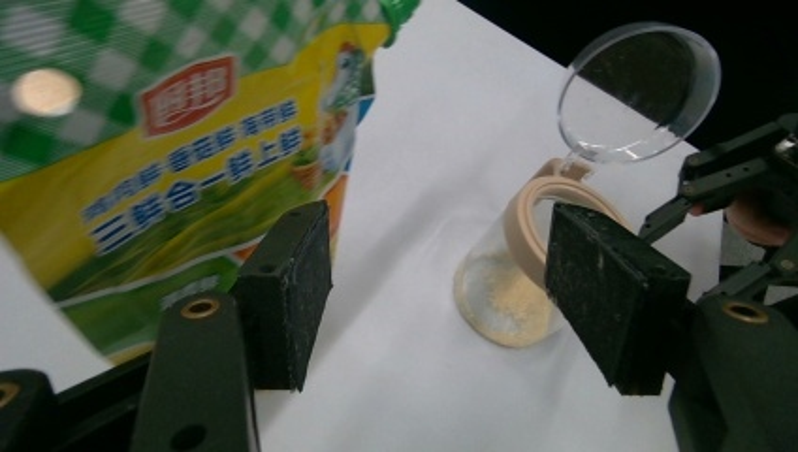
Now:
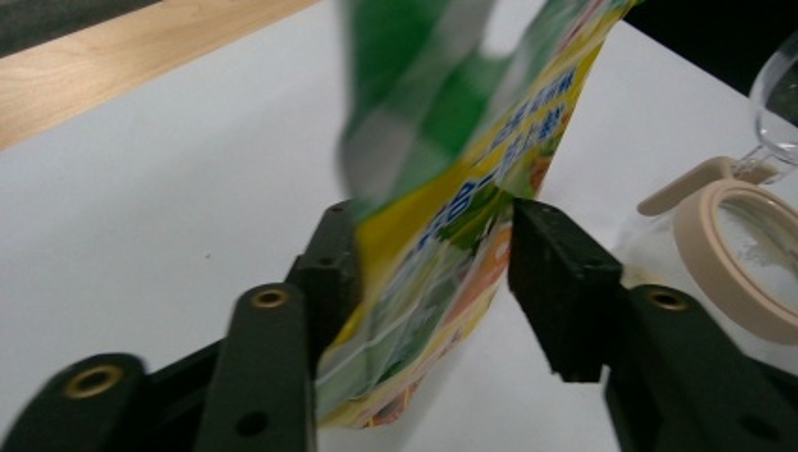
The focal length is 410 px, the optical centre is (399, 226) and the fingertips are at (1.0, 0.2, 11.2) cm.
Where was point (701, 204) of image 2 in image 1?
[519, 198]
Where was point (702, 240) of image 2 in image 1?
[516, 226]
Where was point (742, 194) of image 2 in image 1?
[560, 188]
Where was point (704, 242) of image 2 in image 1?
[517, 228]
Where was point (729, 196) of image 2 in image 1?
[547, 190]
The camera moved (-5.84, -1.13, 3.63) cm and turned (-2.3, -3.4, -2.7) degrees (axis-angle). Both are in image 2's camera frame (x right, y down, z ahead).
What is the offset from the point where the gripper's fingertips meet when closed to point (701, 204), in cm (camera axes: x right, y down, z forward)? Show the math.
In image 1: (519, 198)
Lens distortion: small
With the camera's turn undone = (519, 198) rotated by (2.3, 3.4, 2.7) degrees = (548, 187)
Disparity in x = 548 - 701 = -153 px
Pixels from centre = 548 - 399 = 149 px
Depth = (focal length * move right - pixels from centre * move ahead) / disparity = (410 * (-5.84) - 149 * 3.63) / (-153) = (-2394.4 - 540.87) / (-153) = -2935.27 / (-153) = 19.2 cm
Right of the camera: about 14.3 cm
Down from the camera: about -1.0 cm
Offset = (right, down, depth) - fingertips = (14.3, -1.0, 19.2) - (1.0, 0.2, 11.2) = (13.3, -1.2, 8.0) cm
Is that point where the fingertips would close? no
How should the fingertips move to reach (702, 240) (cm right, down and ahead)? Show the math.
In image 1: (516, 226)
Lens distortion: small
With the camera's turn undone = (516, 226) rotated by (2.3, 3.4, 2.7) degrees = (543, 216)
Disparity in x = 543 - 702 = -159 px
Pixels from centre = 543 - 399 = 144 px
Depth = (focal length * move right - pixels from centre * move ahead) / disparity = (410 * (-5.84) - 144 * 3.63) / (-159) = (-2394.4 - 522.72) / (-159) = -2917.12 / (-159) = 18.3 cm
Right of the camera: about 13.7 cm
Down from the camera: about 0.6 cm
Offset = (right, down, depth) - fingertips = (13.7, 0.6, 18.3) - (1.0, 0.2, 11.2) = (12.7, 0.4, 7.1) cm
Is that point where the fingertips would close? no
